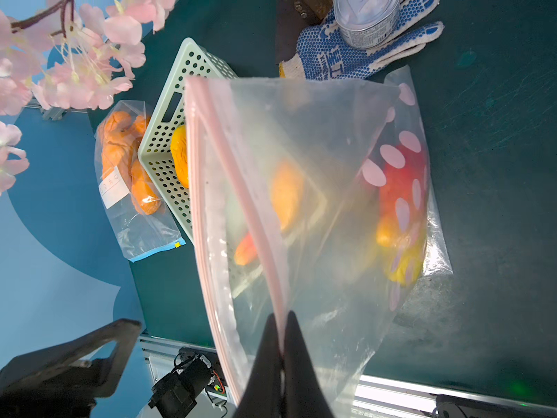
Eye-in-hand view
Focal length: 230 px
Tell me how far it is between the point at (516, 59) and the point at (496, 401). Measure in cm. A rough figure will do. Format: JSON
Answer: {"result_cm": 40}
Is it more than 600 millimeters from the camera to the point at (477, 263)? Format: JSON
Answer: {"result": false}
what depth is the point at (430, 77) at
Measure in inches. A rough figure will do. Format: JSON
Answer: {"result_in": 11}
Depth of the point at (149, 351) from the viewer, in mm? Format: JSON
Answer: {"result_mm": 780}
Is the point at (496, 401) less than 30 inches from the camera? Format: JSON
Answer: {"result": true}
